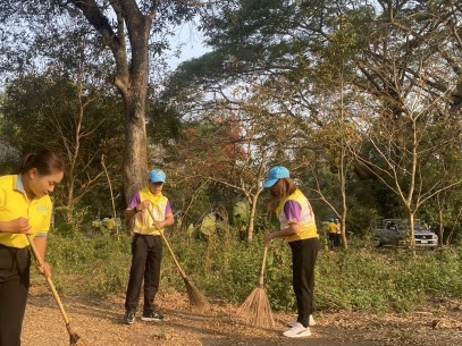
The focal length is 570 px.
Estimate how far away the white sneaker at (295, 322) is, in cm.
599.2
